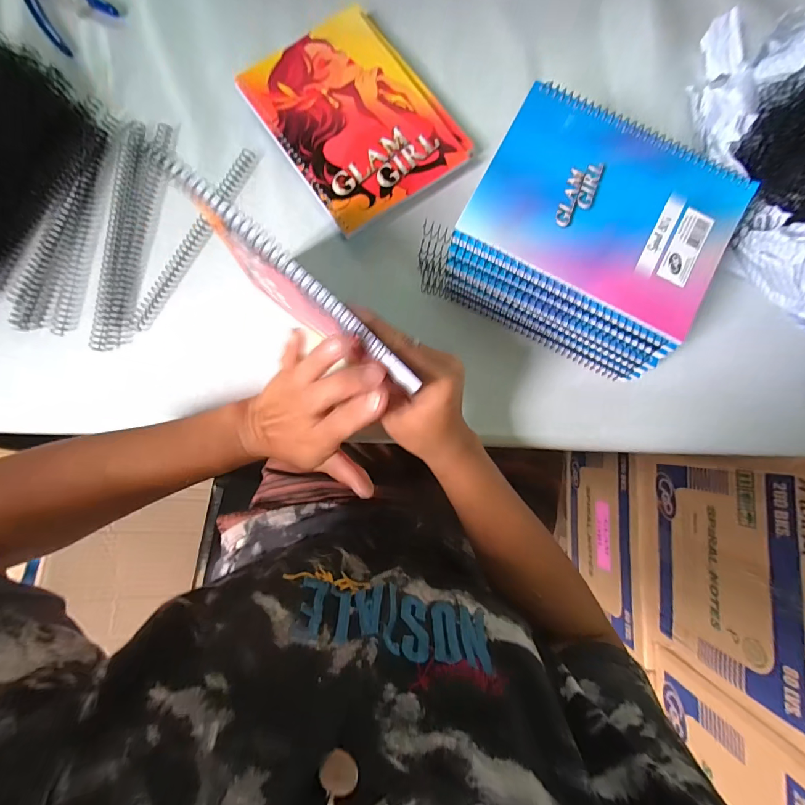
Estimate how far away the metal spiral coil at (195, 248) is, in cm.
39.0
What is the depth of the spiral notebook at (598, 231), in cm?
31.0
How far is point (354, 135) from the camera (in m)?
0.384
